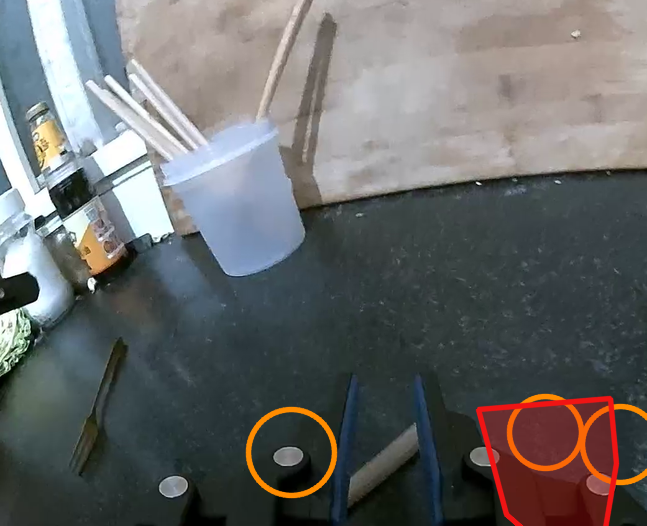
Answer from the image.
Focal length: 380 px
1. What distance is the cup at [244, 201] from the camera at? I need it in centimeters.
The cup at [244, 201] is at a depth of 27.2 centimetres.
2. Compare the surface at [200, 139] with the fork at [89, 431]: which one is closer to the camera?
The surface at [200, 139] and the fork at [89, 431] differ in depth, and the closer of them is the fork at [89, 431].
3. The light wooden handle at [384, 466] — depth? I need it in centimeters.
The light wooden handle at [384, 466] has a depth from the camera of 12.5 centimetres.
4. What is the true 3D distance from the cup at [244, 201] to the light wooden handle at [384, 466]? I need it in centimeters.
As the crow flies, the cup at [244, 201] to the light wooden handle at [384, 466] is 20.4 centimetres.
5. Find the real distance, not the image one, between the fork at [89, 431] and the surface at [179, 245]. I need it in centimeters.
The surface at [179, 245] lies at a distance from the fork at [89, 431] of about 27.1 centimetres.
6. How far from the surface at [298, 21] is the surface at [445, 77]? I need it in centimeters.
In the real scene, the surface at [445, 77] and the surface at [298, 21] are separated by 12.3 centimetres, point to point.
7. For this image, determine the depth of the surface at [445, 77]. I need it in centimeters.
Looking through the camera, the surface at [445, 77] is about 26.6 centimetres away.
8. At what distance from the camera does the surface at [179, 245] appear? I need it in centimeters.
The distance between the lens and the surface at [179, 245] is 44.0 centimetres.
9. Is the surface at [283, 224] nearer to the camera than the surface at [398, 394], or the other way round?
Of the surface at [398, 394] and the surface at [283, 224], the camera is closer to the surface at [398, 394].
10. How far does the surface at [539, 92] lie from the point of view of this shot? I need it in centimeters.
The surface at [539, 92] is at a depth of 24.0 centimetres.
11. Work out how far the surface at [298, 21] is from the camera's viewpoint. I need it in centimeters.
The distance between the lens and the surface at [298, 21] is 25.2 centimetres.
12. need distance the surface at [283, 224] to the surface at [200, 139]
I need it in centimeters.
A straight line from the surface at [283, 224] to the surface at [200, 139] would be 10.5 centimetres long.
